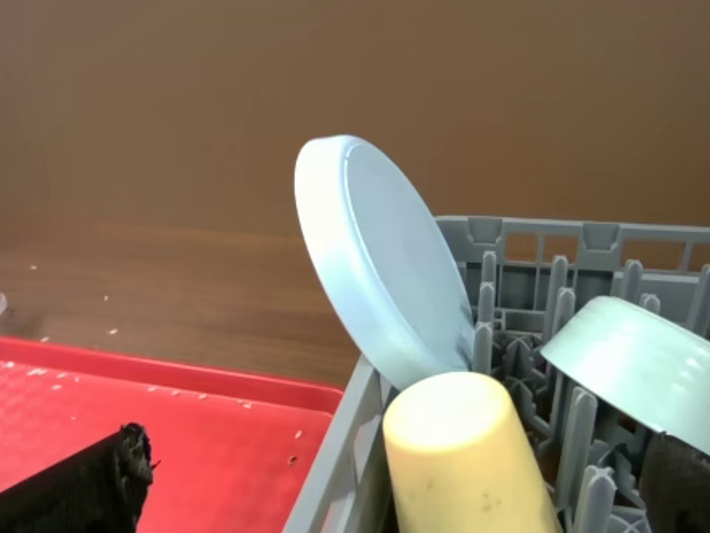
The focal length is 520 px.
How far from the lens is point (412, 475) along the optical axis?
0.210 meters

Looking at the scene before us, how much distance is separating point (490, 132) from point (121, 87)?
476mm

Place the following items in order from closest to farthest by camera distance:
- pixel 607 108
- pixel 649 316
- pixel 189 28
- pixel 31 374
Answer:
1. pixel 649 316
2. pixel 31 374
3. pixel 607 108
4. pixel 189 28

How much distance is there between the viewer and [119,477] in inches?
3.47

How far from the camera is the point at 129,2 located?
64.5 centimetres

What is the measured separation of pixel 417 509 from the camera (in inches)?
8.36

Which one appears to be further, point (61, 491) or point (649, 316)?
point (649, 316)

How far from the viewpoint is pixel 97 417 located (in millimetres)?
393

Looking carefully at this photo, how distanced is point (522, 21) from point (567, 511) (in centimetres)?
45.5

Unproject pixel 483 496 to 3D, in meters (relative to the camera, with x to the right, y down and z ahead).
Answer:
(0.051, 0.091, 0.203)

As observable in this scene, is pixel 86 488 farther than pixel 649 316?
No

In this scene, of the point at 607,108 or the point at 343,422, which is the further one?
the point at 607,108

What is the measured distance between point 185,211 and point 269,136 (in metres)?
0.179

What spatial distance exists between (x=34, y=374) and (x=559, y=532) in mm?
416

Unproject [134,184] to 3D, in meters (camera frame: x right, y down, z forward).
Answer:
(-0.307, -0.115, 0.756)

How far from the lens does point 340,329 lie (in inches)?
19.25

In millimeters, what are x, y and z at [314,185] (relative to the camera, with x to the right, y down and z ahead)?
(-19, -38, 252)

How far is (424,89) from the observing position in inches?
22.68

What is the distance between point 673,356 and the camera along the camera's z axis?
23.3 centimetres

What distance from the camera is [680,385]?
0.227 metres

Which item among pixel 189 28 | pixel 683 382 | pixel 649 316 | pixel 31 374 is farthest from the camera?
pixel 189 28

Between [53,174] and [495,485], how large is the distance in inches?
31.60

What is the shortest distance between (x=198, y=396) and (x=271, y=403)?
0.192 ft
